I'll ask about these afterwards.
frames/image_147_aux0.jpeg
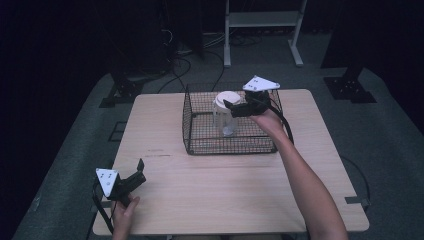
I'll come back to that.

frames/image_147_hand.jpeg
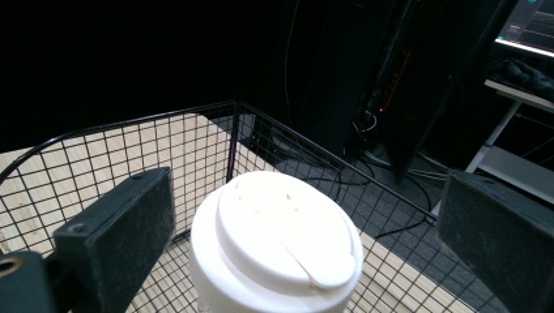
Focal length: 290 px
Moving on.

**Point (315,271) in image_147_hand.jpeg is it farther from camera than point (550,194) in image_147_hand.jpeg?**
No.

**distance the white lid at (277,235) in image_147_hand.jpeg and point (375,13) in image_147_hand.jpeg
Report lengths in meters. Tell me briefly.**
Just about 1.42 m.

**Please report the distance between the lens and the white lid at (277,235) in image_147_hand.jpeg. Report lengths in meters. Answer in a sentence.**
It's 0.13 m away.

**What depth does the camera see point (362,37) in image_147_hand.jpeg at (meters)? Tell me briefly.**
Depth: 1.36 m.

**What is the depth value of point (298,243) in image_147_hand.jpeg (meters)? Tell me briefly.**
Roughly 0.13 m.

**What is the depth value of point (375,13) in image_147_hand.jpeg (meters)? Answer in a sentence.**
Its depth is about 1.29 m.

